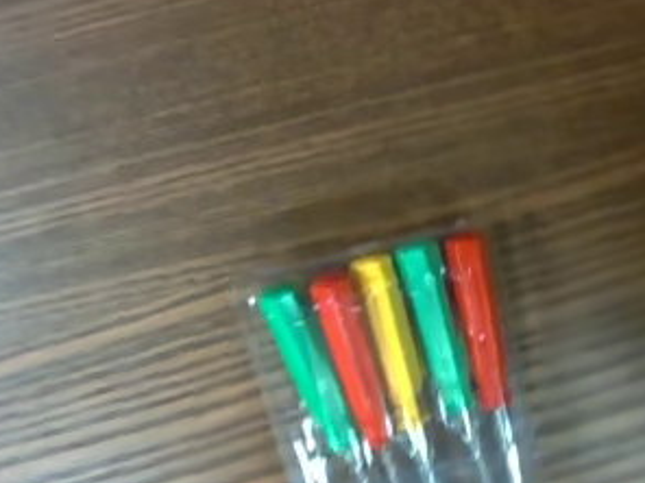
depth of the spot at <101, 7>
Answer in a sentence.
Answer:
I'd estimate 194 mm.
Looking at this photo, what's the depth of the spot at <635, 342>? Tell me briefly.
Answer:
205 mm.
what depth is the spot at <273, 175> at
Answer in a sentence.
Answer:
Its depth is about 200 mm.
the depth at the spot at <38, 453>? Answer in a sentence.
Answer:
I'd estimate 218 mm.
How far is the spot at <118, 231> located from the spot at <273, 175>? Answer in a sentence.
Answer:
That's roughly 46 mm.
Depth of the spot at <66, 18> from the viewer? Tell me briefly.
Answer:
Depth: 195 mm.
